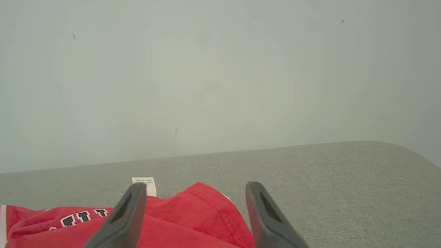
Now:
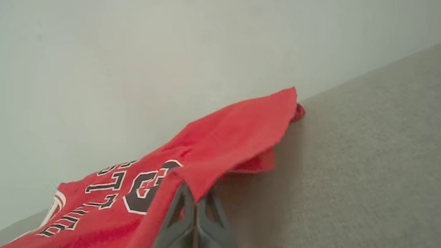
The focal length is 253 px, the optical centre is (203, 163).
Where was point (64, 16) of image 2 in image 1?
[113, 45]
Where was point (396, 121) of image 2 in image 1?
[310, 181]
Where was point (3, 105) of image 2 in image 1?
[21, 85]
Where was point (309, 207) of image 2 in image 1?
hidden
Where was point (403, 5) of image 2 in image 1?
[334, 120]
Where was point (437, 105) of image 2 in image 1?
[330, 179]
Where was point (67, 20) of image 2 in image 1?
[113, 48]
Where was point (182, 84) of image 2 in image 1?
[181, 121]
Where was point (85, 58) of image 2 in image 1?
[114, 78]
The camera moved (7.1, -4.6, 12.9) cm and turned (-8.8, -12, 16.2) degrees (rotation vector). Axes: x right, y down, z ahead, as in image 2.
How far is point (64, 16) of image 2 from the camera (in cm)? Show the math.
In image 1: (113, 45)
Lens distortion: small
With the camera's turn undone = (113, 45) rotated by (8.8, 12, -16.2) degrees = (130, 28)
Parallax in x = 130 - 64 = 66 px
Pixels from centre = 130 - 203 = -73 px
Depth = (focal length · move right - pixels from centre · move ahead) / parallax = (253 · 7.1 - (-73) · 12.9) / 66 = (1796.3 - (-941.7)) / 66 = 2738 / 66 = 41.5 cm
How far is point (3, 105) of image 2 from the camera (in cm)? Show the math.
In image 1: (21, 85)
Lens distortion: too large to triangulate
Depth by eye ≈ 53.0 cm
